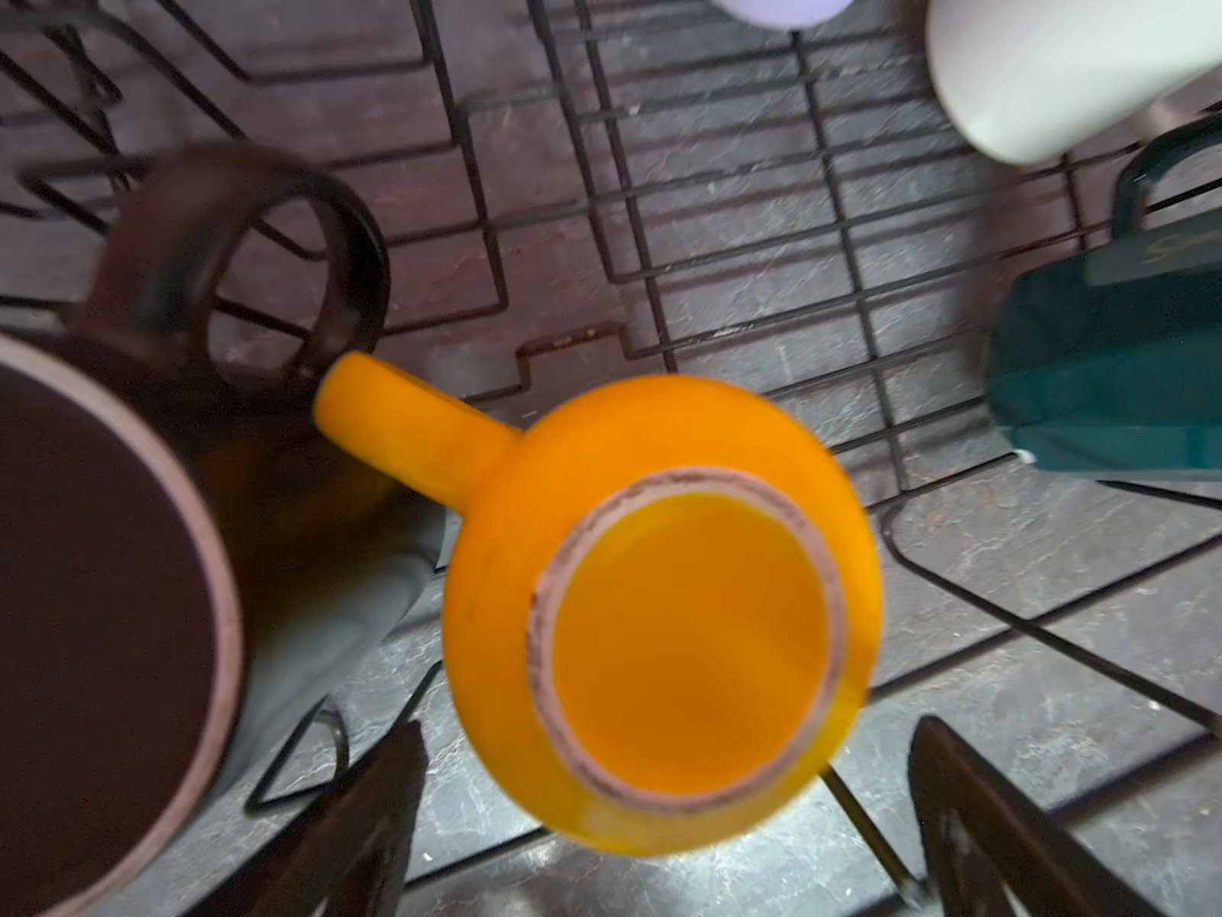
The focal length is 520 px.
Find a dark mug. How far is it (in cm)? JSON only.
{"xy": [180, 562], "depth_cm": 7.1}
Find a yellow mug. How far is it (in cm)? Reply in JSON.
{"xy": [664, 597], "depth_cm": 8.2}
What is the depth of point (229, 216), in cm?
8.6
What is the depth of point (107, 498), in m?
0.069
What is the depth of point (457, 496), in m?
0.090
